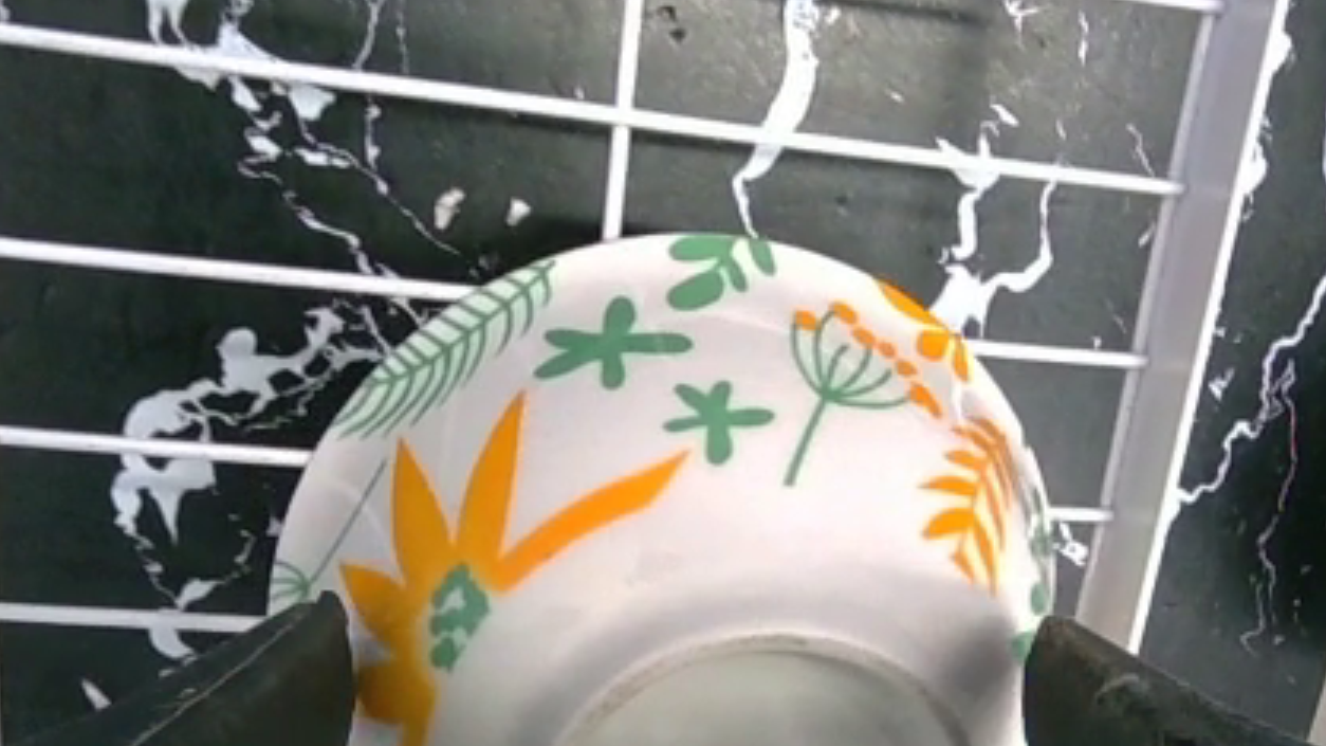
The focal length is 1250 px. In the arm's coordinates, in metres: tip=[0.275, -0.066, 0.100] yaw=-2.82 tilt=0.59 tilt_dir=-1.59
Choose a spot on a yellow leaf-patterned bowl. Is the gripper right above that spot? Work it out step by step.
Yellow leaf-patterned bowl: pixel (674, 528)
Going straight down, the gripper lands at: (682, 629)
Offset right in the picture ≈ -0.003 m
Offset up in the picture ≈ 0.019 m
Picture right, in the arm's axes = (cos(yaw), sin(yaw)) = (cos(-2.82), sin(-2.82)) = (-0.949, -0.316)
Picture up, in the arm's axes = (-sin(yaw), cos(yaw)) = (0.316, -0.949)
Move = offset right · picture right + offset up · picture up = -0.003 · (-0.949, -0.316) + 0.019 · (0.316, -0.949) = (0.009, -0.017) m
New position = tip + move = (0.275, -0.066) + (0.009, -0.017) = (0.284, -0.083) m
Length of the move = √(0.009² + (-0.017)²) = 0.019 m
Lined up (within 0.02 m)? 0.019 < 0.02, so yes
